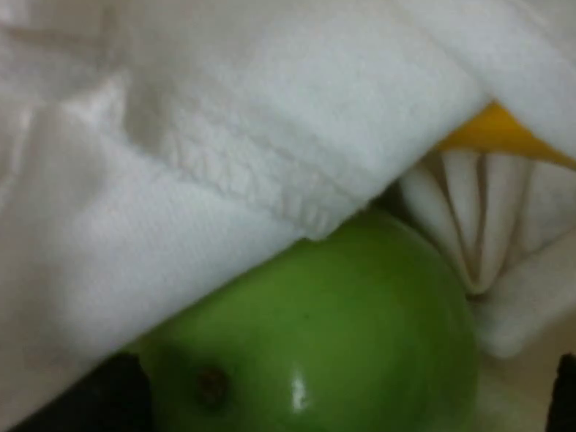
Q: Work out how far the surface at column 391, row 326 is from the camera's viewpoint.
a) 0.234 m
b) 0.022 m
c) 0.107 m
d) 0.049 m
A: c)
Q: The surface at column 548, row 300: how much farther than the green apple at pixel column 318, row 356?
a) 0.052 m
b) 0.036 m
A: b)
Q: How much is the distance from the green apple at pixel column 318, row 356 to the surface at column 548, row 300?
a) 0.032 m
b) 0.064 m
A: b)
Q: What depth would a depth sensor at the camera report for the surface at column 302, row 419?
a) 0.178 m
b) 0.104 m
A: b)
